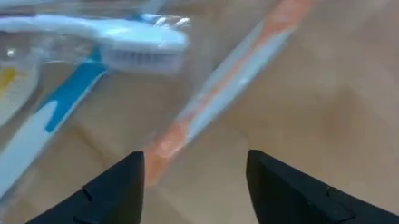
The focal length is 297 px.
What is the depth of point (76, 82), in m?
0.12
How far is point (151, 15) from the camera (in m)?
0.11
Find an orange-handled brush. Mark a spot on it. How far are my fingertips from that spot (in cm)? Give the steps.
Where the fingertips would meet: at (203, 166), depth ~ 10.9 cm
Orange-handled brush: at (235, 69), depth ~ 11.8 cm
Ahead = object depth - fingertip depth = 11.8 - 10.9 = 0.9 cm
Right of the fingertips ~ 1.4 cm
Down from the fingertips ~ -3.7 cm
Straight-line distance = sqrt(ahead**2 + right**2 + down**2) = sqrt(0.9**2 + 1.4**2 + (-3.7)**2) = 4.1 cm
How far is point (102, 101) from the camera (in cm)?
12.7
